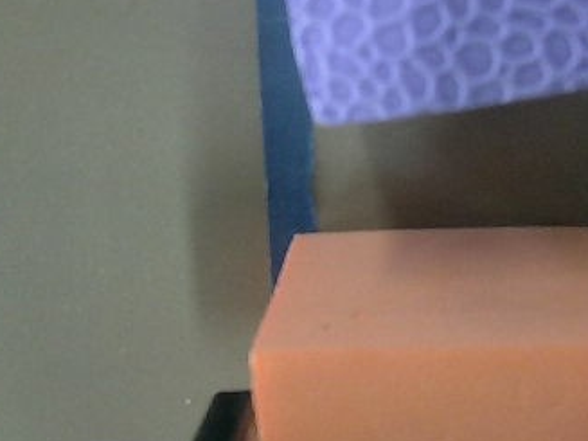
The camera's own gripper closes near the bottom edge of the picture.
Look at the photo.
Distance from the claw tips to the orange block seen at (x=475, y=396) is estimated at 0.05 meters.
